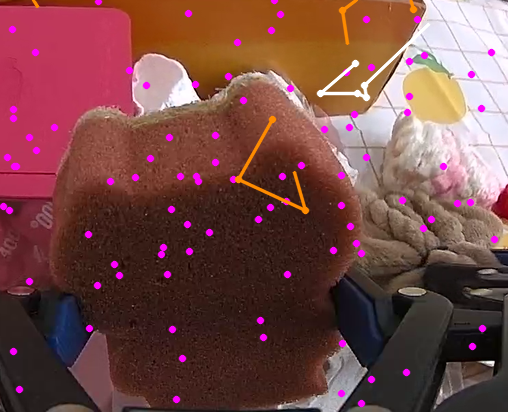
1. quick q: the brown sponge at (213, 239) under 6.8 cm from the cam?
No
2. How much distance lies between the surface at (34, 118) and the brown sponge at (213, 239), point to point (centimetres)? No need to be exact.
12 cm
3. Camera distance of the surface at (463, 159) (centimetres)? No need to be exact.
34 cm
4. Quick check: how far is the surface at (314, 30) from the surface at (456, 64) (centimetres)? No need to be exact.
27 cm
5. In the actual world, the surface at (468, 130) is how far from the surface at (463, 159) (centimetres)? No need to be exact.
12 cm
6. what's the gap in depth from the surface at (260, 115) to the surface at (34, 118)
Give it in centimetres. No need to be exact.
8 cm
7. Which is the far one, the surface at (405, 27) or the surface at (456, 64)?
The surface at (456, 64)
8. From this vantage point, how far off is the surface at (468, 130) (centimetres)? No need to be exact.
44 cm
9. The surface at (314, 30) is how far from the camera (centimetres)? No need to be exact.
31 cm
